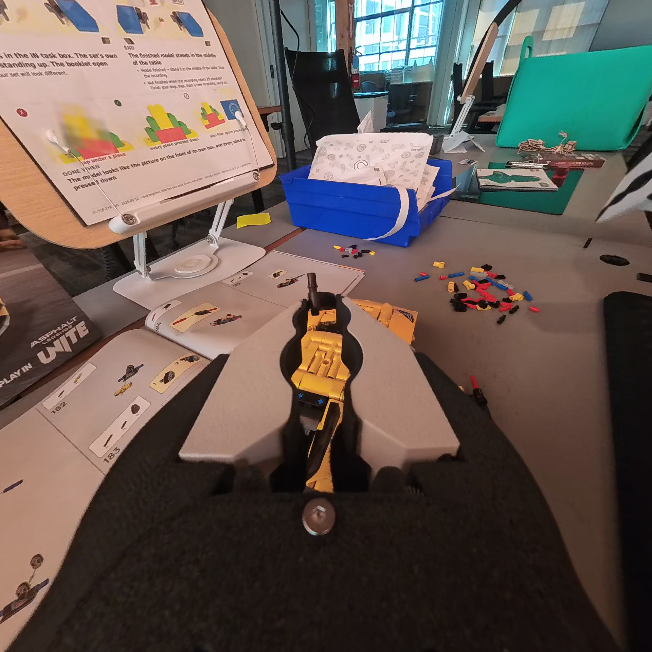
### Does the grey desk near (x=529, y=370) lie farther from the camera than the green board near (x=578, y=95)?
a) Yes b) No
b)

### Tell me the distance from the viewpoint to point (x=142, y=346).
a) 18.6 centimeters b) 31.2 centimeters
b)

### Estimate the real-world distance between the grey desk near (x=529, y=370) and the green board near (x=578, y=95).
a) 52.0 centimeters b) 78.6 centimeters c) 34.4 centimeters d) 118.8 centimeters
d)

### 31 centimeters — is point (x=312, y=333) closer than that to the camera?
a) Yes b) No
a)

